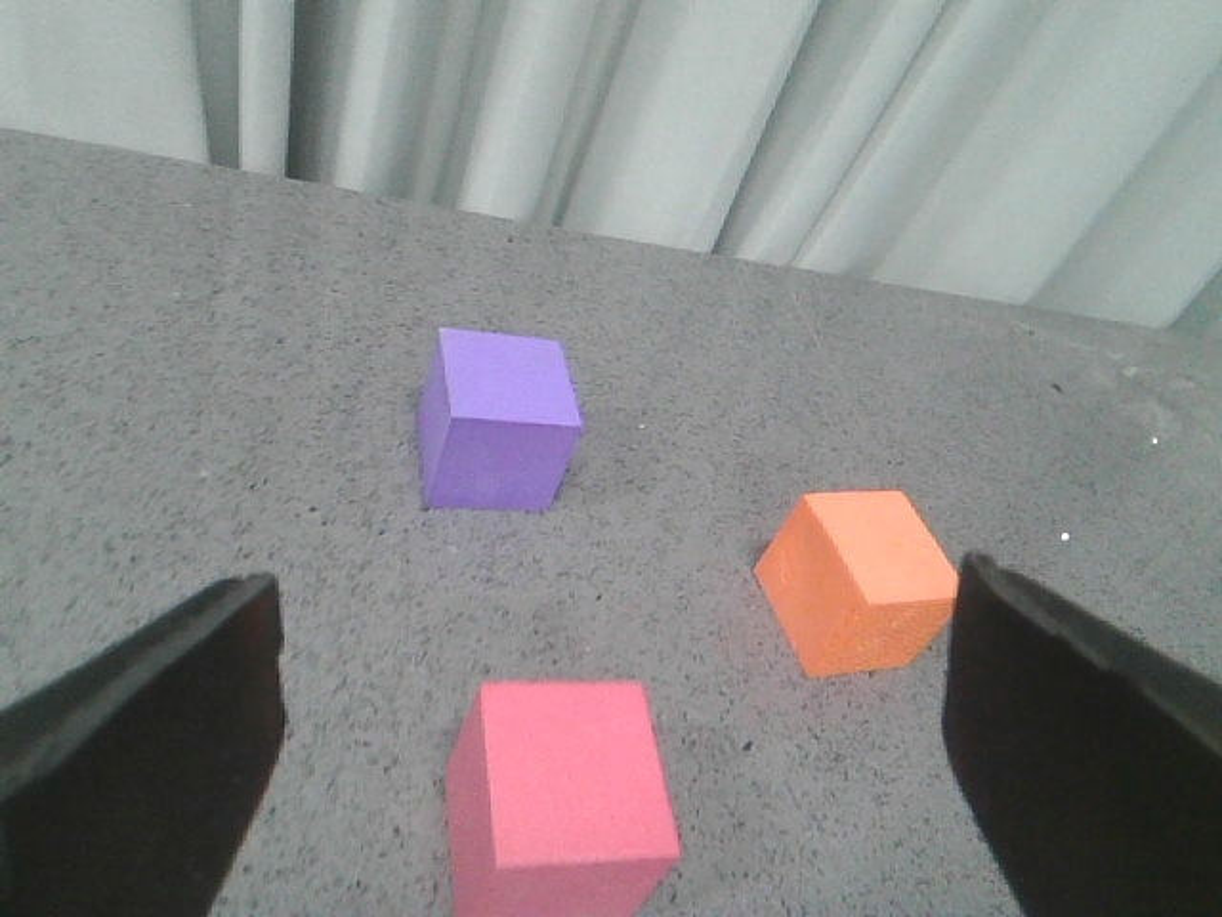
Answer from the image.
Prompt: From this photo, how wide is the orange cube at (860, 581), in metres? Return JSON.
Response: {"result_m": 0.080}

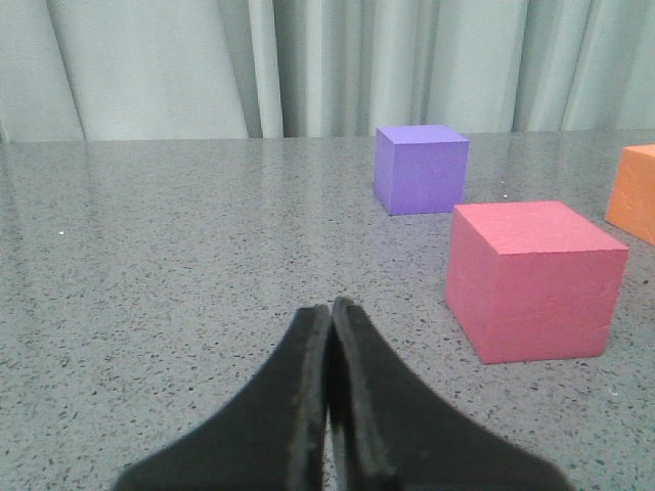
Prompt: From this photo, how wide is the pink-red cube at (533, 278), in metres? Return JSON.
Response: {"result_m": 0.083}

